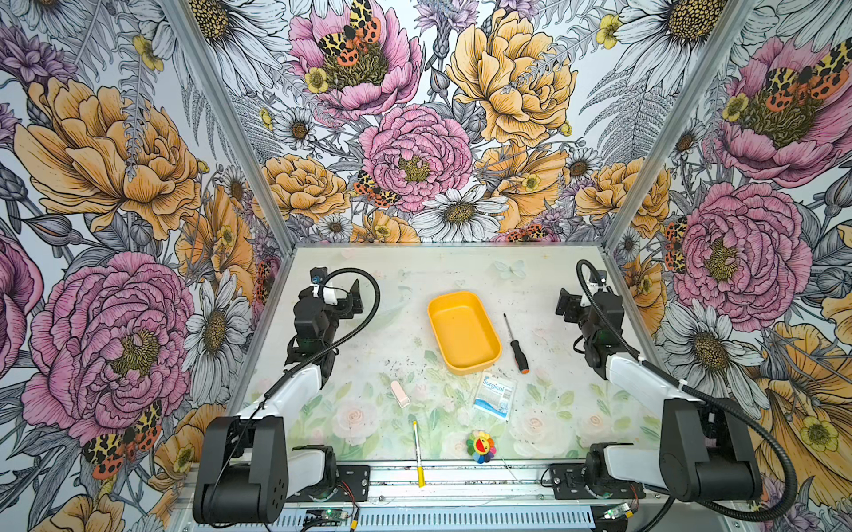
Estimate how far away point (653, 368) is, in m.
0.558
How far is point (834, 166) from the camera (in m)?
0.572
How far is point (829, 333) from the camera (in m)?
0.581
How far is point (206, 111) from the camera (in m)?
0.836
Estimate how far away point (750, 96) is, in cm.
72.2
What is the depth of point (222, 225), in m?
0.900
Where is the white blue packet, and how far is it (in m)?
(495, 395), 0.878 m
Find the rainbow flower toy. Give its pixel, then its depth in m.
(479, 444), 0.795 m
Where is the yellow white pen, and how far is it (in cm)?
(421, 473), 76.6 cm
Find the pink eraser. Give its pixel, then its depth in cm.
(400, 395), 85.7 cm
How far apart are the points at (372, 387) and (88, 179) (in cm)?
69.8
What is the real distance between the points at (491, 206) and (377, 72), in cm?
52.8
